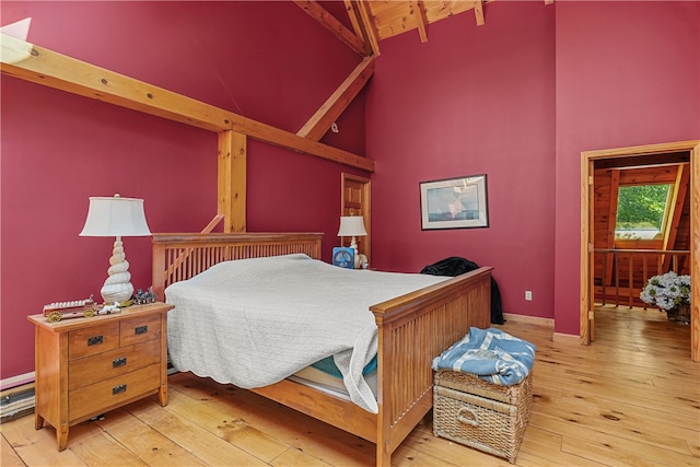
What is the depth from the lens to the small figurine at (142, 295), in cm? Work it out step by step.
Edges: (132, 298), (156, 298)
Physical span parallel to the image plane: about 15.8 cm
Span in the image = 156 - 132 = 24 px
Focal length: about 350 px
Depth = focal length * physical span / span in the image = 350 * 15.8 / 24 = 230.4 cm
